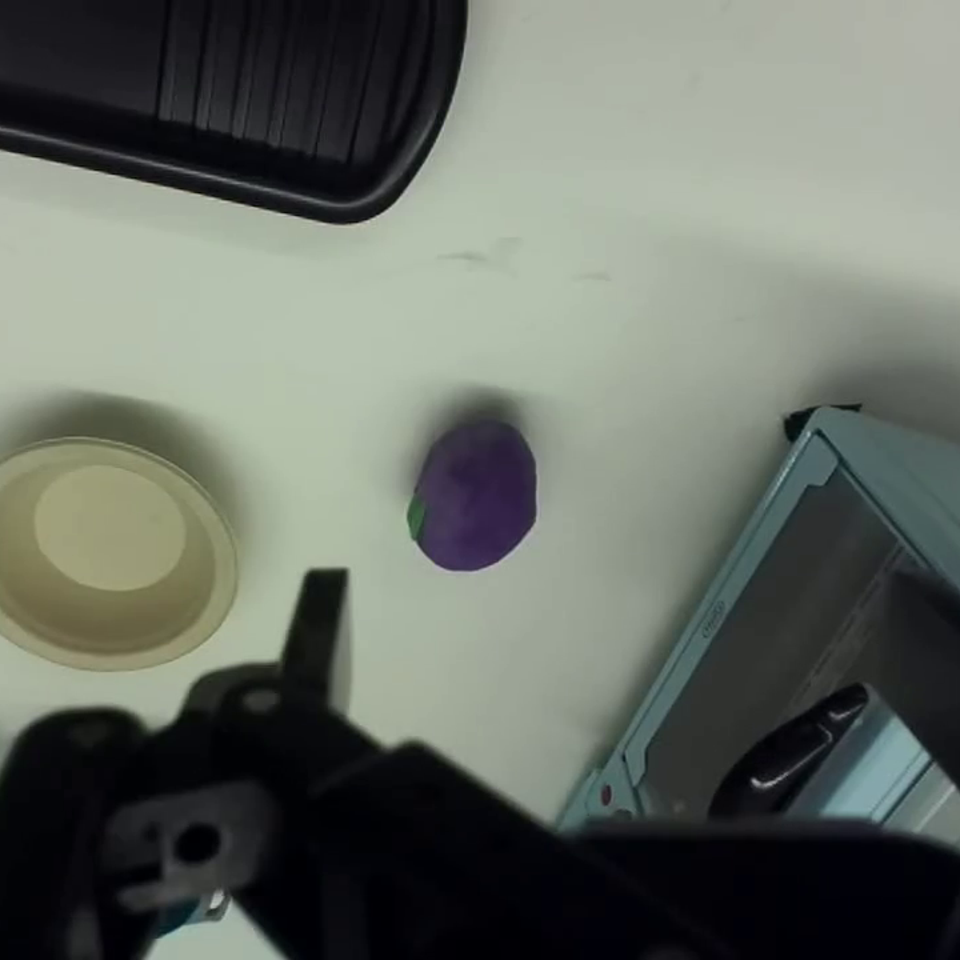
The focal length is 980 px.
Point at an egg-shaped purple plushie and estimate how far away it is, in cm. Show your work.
Position in the image: (475, 495)
Endpoints: (472, 423), (472, 570)
Size in pixels = 570 − 423 = 147 px
Physical size ≈ 7.9 cm
Distance = focal length × physical size ÷ size in pixels = 980 × 7.9 ÷ 147 = 52.7 cm
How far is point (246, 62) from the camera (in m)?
0.444
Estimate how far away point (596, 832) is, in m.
0.097
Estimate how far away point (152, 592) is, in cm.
59.5
